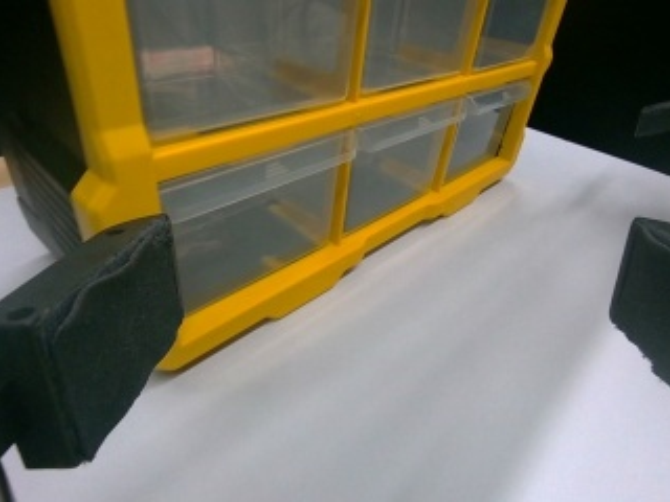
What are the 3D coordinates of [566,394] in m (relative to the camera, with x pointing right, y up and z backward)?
(0.132, -0.082, -0.250)

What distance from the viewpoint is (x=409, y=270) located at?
334 millimetres

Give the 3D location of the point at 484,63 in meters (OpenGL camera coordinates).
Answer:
(0.115, 0.144, -0.339)

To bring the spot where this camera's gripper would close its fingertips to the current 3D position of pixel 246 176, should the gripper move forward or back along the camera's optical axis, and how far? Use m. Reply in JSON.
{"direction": "forward", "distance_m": 0.098}

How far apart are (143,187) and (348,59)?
126 millimetres

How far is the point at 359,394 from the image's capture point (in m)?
0.239

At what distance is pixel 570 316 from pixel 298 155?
219 mm

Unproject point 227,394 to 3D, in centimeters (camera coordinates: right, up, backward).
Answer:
(-5.4, -7.3, -23.3)

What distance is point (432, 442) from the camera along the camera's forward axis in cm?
22.0

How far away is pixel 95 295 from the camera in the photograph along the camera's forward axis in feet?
0.223

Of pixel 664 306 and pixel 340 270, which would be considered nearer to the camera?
pixel 664 306

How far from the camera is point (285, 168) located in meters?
0.225

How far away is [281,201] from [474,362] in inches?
5.75

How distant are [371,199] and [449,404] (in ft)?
0.481

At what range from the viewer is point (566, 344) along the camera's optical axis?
283 millimetres

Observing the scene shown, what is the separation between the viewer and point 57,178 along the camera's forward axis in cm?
19.7

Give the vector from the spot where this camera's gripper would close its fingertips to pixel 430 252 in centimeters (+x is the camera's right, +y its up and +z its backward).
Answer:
(5.8, 0.6, -24.4)

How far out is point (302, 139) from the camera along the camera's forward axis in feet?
0.736

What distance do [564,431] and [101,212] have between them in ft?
0.782

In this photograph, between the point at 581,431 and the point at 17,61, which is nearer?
the point at 17,61

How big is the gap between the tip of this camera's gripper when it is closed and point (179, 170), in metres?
0.112

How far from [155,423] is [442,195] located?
27.5cm

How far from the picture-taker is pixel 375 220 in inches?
13.25

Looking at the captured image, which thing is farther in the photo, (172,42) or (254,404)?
(254,404)

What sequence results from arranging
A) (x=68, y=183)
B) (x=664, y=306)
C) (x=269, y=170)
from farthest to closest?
(x=269, y=170) > (x=68, y=183) > (x=664, y=306)

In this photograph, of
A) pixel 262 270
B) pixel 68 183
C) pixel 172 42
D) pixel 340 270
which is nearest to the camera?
pixel 172 42

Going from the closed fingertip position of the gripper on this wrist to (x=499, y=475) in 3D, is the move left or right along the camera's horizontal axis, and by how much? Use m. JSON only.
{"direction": "right", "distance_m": 0.060}
